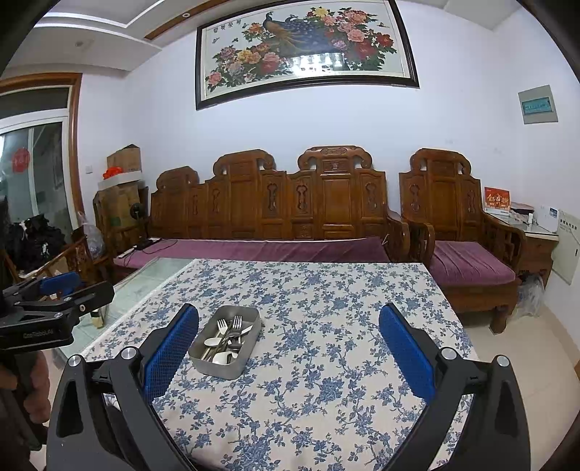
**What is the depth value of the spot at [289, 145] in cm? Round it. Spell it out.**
One hundred fifty-four centimetres.

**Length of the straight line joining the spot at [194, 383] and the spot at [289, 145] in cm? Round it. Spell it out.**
One hundred fifty-six centimetres.

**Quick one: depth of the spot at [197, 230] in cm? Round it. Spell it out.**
One hundred eighty-one centimetres.

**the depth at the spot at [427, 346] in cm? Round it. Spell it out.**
Seven centimetres.

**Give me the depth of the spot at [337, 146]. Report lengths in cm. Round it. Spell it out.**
One hundred forty-five centimetres.

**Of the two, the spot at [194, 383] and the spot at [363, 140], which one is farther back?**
The spot at [363, 140].

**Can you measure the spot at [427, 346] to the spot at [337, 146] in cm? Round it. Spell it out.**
One hundred fifty-eight centimetres.

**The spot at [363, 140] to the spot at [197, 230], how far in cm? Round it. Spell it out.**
One hundred fifty-one centimetres.

